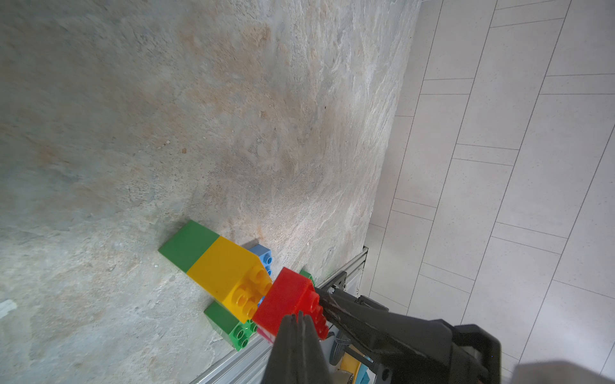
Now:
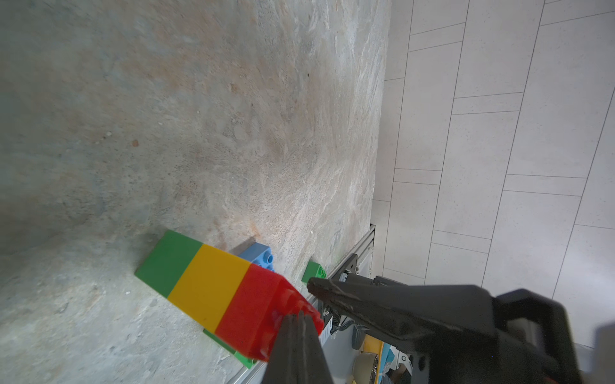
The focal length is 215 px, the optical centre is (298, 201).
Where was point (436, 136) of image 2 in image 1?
[436, 174]
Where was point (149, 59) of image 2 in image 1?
[206, 89]
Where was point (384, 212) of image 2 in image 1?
[378, 237]
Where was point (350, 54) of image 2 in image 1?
[365, 92]
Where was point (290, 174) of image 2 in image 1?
[296, 189]
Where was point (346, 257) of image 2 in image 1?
[336, 273]
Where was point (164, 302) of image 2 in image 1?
[180, 280]
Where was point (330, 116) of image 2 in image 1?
[339, 144]
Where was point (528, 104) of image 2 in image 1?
[522, 161]
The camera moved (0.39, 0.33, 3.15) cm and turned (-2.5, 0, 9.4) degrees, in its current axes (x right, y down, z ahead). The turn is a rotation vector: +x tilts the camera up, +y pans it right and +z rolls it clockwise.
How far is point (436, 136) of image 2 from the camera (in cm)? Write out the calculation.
In image 1: (436, 174)
Lens distortion: small
With the camera's turn undone = (436, 174) rotated by (2.5, 0, -9.4) degrees = (430, 142)
Shift in x = 430 - 436 = -6 px, too small to triangulate
Estimated depth: about 57.5 cm
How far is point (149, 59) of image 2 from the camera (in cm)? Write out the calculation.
In image 1: (206, 89)
Lens distortion: small, but non-square pixels can throw off triangulation
Estimated depth: about 11.3 cm
